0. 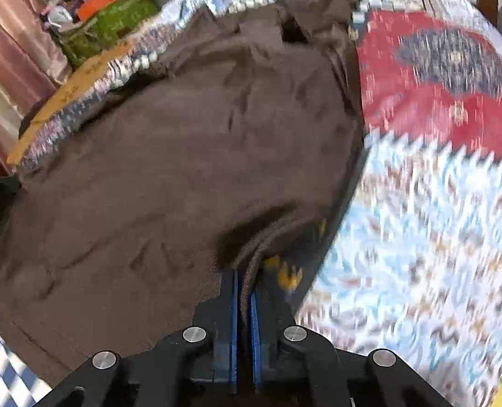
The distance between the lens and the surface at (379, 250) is 12.5 cm.
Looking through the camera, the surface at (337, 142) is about 16.2 cm away.
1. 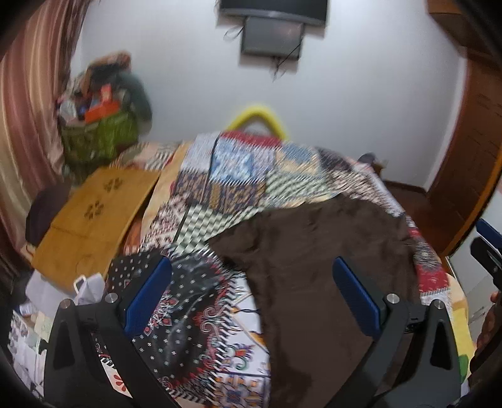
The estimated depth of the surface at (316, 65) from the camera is 106.7 cm.
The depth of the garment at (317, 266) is 29.6 cm.
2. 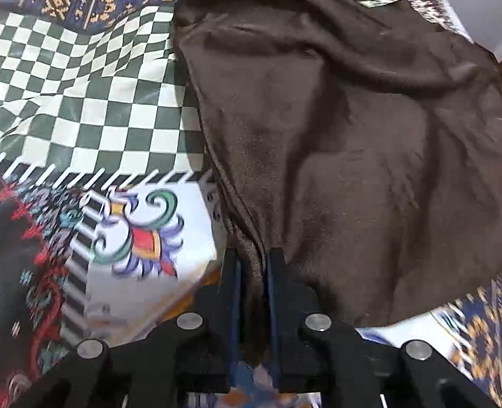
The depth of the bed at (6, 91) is 19.1 cm.
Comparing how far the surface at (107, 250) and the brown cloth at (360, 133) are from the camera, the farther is the brown cloth at (360, 133).
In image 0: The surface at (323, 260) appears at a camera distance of 13.1 cm.
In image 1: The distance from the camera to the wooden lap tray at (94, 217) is 43.2 cm.
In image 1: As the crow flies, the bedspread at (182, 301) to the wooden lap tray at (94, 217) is 41.4 cm.
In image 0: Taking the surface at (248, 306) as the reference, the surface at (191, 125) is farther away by 11.3 cm.
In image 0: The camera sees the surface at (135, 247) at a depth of 15.8 cm.
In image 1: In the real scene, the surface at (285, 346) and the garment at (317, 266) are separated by 14.6 cm, point to point.
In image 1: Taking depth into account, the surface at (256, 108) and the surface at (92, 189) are 118.0 cm apart.
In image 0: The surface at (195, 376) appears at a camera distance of 6.4 cm.
